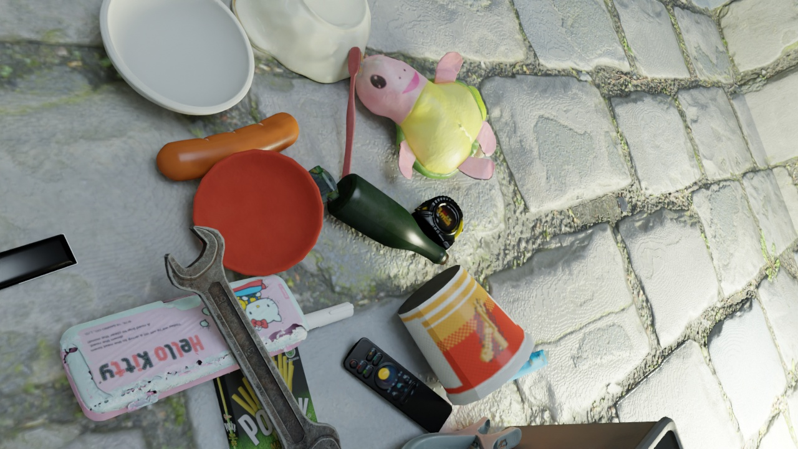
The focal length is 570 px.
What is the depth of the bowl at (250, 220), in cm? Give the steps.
Edges: (192, 210), (324, 210)
Real span: about 13.0 cm
Span in the image = 324 - 192 = 132 px
Depth = focal length * real span / span in the image = 570 * 13.0 / 132 = 56.1 cm
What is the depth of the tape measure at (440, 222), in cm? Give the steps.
Edges: (416, 207), (453, 244)
Real span: about 6.9 cm
Span in the image = sqrt((453 - 416)^2 + (244 - 207)^2) = 52 px
Depth = focal length * real span / span in the image = 570 * 6.9 / 52 = 75.6 cm
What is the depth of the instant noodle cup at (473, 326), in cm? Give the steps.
Edges: (429, 280), (500, 387)
Real span: about 15.2 cm
Span in the image = sqrt((500 - 429)^2 + (387 - 280)^2) = 128 px
Depth = focal length * real span / span in the image = 570 * 15.2 / 128 = 67.7 cm
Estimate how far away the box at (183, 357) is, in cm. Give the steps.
Edges: (68, 379), (299, 306)
Real span: about 20.8 cm
Span in the image = sqrt((299 - 68)^2 + (379 - 306)^2) = 242 px
Depth = focal length * real span / span in the image = 570 * 20.8 / 242 = 49.0 cm
